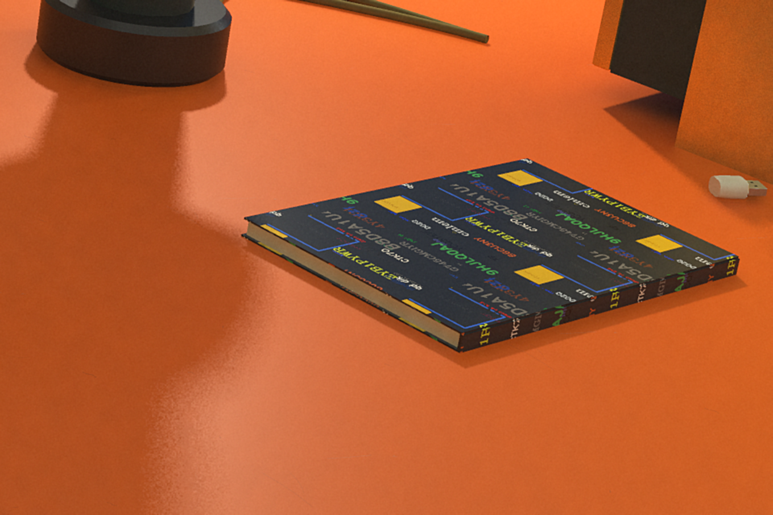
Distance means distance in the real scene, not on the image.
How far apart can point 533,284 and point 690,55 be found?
324 millimetres

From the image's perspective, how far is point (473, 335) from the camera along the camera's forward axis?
114.4 centimetres

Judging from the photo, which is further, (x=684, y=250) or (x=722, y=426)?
(x=684, y=250)

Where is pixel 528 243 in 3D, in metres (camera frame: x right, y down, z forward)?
(0.070, -0.007, 1.256)

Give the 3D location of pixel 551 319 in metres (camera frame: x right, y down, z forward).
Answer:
(0.077, 0.029, 1.186)

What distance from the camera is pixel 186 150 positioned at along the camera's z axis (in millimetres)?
1327

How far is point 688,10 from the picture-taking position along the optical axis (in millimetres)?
1478

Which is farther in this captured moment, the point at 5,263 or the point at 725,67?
the point at 725,67

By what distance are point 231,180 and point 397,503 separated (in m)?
0.338

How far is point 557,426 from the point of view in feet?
3.567

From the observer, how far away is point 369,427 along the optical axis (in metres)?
1.056

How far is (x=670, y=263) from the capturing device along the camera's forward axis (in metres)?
1.263

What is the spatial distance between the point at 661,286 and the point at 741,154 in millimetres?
221

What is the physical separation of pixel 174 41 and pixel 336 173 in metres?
0.135

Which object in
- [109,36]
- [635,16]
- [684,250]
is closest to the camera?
[684,250]

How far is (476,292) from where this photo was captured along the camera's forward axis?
1186mm

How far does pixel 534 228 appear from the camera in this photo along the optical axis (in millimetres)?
1276

